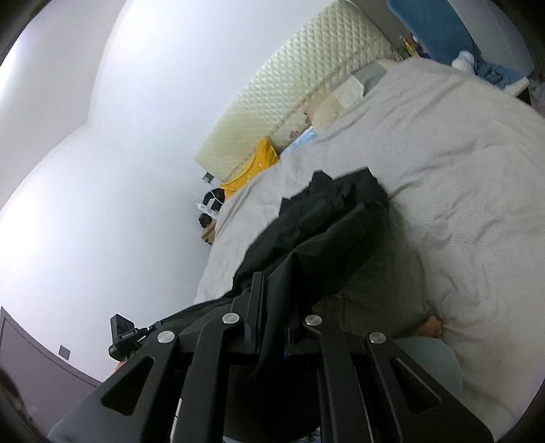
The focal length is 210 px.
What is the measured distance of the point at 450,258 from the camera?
10.14 inches

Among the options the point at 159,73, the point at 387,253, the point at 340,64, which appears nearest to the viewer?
the point at 387,253

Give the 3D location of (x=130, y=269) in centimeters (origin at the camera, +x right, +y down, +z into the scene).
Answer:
(-113.7, 36.1, 138.4)

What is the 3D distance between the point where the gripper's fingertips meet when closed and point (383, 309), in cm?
30.4

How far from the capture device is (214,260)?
1.280 metres

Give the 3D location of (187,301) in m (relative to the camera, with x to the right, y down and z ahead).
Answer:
(-0.708, 0.648, 1.579)

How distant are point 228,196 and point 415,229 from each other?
1.497 metres

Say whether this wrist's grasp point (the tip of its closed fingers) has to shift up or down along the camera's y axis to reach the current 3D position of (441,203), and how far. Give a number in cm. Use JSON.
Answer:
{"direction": "up", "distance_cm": 7.7}

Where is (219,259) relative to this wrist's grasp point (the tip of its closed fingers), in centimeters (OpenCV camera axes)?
(-31.4, 17.6, 108.4)

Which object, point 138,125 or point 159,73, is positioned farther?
point 138,125

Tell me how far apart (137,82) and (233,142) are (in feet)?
3.623

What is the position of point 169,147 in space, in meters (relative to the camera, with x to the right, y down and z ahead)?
(-0.976, -0.733, 1.736)

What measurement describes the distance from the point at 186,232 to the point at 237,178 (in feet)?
2.448

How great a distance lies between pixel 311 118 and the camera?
3.727 ft

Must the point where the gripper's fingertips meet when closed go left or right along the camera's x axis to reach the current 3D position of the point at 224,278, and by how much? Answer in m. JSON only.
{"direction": "left", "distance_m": 0.242}

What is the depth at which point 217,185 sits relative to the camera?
2.021 m

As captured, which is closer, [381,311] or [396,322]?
[396,322]

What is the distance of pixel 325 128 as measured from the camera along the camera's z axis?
0.992 meters

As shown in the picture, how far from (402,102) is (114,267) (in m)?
2.025

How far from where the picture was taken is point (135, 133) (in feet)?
5.384

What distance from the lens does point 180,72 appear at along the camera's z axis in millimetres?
1185

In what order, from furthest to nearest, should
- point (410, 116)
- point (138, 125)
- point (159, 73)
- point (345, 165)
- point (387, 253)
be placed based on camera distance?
point (138, 125) > point (159, 73) > point (345, 165) > point (410, 116) > point (387, 253)

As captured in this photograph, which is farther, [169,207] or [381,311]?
[169,207]

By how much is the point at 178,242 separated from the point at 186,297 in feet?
1.656

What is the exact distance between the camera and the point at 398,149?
0.494 metres

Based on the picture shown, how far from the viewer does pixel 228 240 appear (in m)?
1.270

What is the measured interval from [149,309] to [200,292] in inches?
23.66
